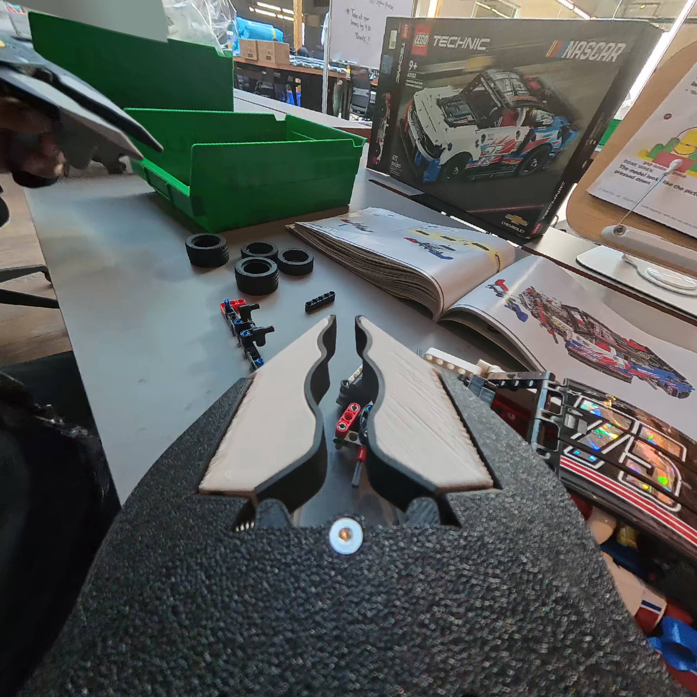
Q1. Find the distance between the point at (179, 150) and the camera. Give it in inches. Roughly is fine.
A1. Roughly 18 in from the viewpoint.

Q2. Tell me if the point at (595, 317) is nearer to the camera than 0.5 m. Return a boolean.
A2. True

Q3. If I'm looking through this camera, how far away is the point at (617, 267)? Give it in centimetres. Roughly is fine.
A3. Roughly 47 cm from the viewpoint.

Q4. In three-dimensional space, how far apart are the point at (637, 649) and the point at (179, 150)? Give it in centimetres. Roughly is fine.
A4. Roughly 63 cm.

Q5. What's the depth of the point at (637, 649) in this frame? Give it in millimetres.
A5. The depth is 43 mm.

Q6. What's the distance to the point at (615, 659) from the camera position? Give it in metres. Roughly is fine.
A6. I'd estimate 0.04 m.

